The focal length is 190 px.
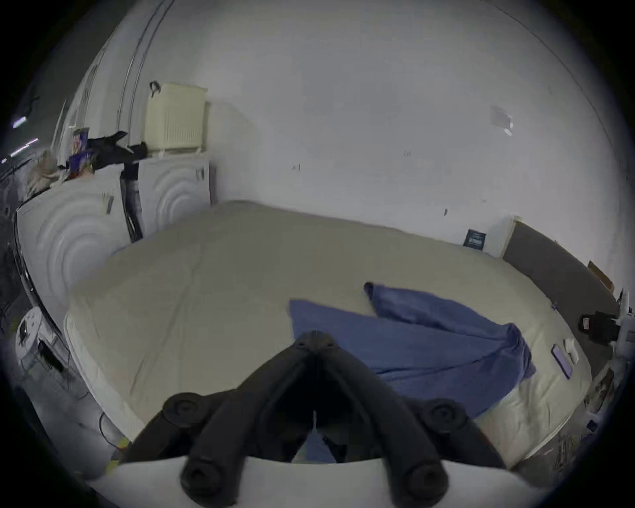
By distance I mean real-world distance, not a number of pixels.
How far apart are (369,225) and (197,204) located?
108.1 centimetres

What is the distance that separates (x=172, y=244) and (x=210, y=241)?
6.11 inches

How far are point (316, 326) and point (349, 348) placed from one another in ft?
0.266

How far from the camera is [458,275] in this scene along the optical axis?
63.1 cm

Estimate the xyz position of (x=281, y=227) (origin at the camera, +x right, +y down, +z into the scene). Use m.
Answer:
(-0.165, -0.125, 0.830)

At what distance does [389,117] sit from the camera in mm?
833

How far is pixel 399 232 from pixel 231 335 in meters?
1.010

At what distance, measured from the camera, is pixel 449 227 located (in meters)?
1.024

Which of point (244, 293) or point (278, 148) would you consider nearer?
point (244, 293)

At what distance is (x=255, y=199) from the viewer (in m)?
1.210

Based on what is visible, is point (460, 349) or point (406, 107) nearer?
point (460, 349)

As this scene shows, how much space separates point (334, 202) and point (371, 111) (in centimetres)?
60.5

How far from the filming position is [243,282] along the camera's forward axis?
45.0cm

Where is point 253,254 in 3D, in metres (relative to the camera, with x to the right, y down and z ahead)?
(-0.206, 0.000, 0.579)

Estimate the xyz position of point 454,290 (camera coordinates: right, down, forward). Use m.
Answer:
(0.475, 0.124, 0.535)

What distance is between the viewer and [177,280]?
1.343 ft

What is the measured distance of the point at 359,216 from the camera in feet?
3.688

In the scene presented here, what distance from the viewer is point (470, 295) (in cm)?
51.5

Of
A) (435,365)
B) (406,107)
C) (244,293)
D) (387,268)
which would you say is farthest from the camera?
(406,107)

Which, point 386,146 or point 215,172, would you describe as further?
point 215,172

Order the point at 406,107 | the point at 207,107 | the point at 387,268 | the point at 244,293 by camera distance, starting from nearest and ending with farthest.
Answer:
the point at 244,293 < the point at 387,268 < the point at 406,107 < the point at 207,107

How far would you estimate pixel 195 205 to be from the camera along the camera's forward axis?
99.8 centimetres

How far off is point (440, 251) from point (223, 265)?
979 mm
